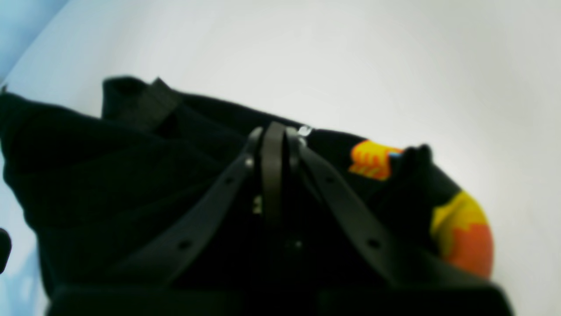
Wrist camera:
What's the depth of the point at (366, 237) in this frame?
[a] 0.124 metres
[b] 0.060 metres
[b]

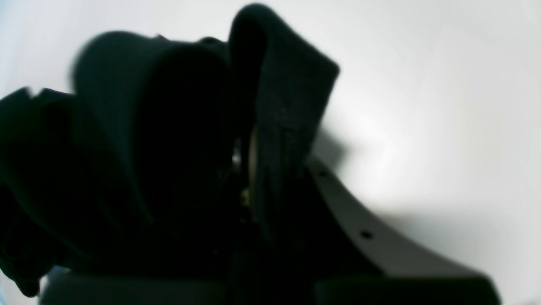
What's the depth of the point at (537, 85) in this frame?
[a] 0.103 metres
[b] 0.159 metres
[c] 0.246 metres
[b]

